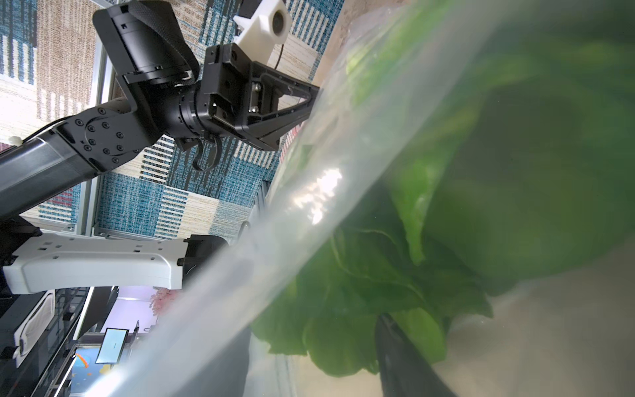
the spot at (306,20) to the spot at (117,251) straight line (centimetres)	57
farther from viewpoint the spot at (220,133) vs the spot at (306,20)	spot at (306,20)
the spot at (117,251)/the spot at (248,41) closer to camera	spot at (248,41)
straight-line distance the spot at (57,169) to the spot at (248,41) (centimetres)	26
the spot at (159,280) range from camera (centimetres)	34
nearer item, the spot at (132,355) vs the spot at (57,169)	spot at (132,355)
